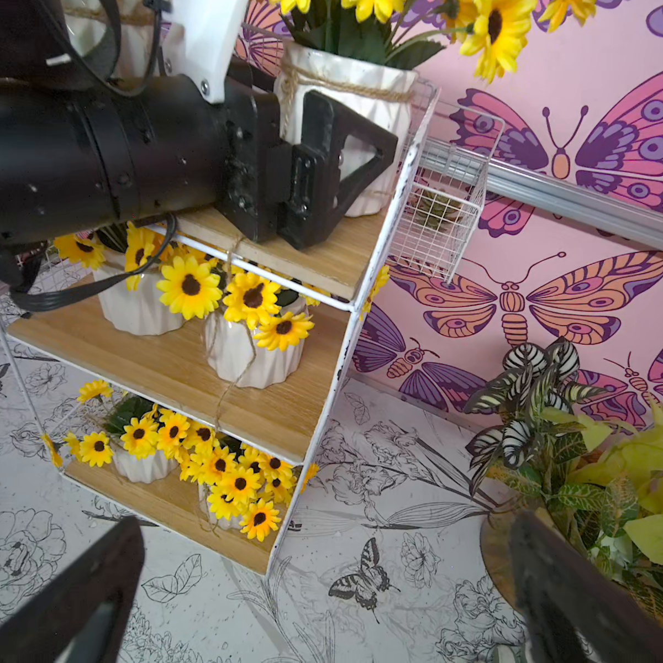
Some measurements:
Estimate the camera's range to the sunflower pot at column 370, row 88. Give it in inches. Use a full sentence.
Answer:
The photo places the sunflower pot at column 370, row 88 at a depth of 7.4in.
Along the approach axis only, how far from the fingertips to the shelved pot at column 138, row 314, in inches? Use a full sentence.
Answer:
Depth-wise, along the approach, the shelved pot at column 138, row 314 lies in front of the fingers by 9.6in.
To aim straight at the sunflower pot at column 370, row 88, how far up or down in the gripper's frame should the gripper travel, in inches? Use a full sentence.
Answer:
The up/down move of the end effector in its own frame that lines it up with the sunflower pot at column 370, row 88 is 4.1in up.
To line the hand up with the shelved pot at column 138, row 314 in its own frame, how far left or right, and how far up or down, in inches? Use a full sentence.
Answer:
To line the gripper up with the shelved pot at column 138, row 314 in its own frame, it should move 6.9in left and 2.2in down.
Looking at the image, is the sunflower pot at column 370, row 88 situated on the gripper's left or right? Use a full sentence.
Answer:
In the photo, the sunflower pot at column 370, row 88 is found to the right of the gripper.
